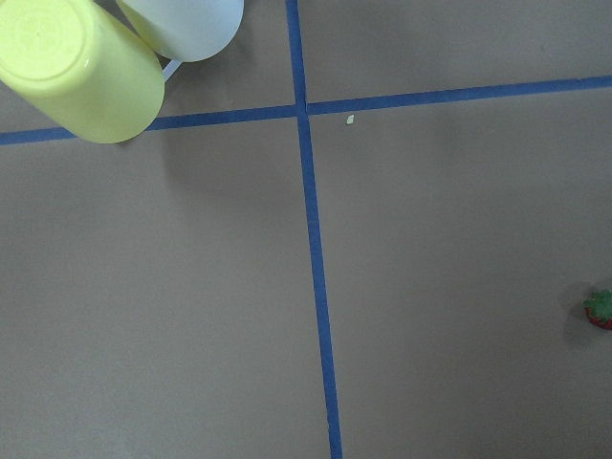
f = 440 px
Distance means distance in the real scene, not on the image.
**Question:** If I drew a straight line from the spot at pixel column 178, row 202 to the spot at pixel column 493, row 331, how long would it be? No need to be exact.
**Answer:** Best guess: 283mm.

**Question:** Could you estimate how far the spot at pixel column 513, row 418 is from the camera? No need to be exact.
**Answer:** Looks like 375mm.

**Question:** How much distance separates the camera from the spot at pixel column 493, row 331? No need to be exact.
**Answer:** Depth: 373mm.

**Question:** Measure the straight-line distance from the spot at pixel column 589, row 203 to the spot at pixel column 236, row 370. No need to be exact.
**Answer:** They're about 326mm apart.

